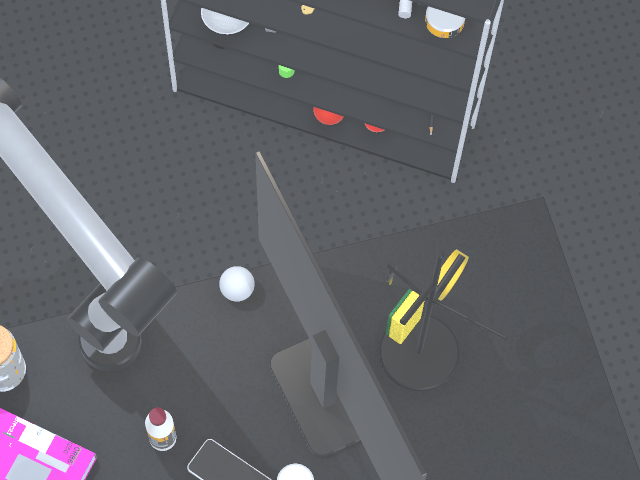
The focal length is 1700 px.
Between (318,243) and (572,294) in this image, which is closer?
(572,294)

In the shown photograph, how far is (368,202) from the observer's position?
4.19 meters

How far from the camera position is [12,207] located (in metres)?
4.17

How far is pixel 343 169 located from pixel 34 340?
1.24m

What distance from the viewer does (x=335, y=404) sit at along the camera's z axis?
315.5 centimetres

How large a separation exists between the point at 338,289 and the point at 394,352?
0.552ft

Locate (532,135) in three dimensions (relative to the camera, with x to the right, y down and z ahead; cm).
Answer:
(53.5, -26.3, 426.9)

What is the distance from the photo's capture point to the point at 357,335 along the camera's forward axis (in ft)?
10.56

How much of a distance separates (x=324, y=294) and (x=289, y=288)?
319 millimetres

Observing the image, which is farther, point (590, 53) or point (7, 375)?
point (590, 53)

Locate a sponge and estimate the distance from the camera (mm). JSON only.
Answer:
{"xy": [399, 313], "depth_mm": 2843}

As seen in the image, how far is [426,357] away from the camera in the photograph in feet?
10.46

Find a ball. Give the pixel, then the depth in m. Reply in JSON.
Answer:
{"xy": [236, 283], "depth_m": 3.184}

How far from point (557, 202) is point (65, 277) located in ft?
4.00

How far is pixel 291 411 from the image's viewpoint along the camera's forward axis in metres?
3.15

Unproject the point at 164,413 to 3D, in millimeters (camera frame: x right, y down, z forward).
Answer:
(-275, 307, 3005)

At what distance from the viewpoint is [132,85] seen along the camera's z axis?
4.30 metres

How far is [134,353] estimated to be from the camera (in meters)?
3.16

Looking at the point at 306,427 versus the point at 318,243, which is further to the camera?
the point at 318,243
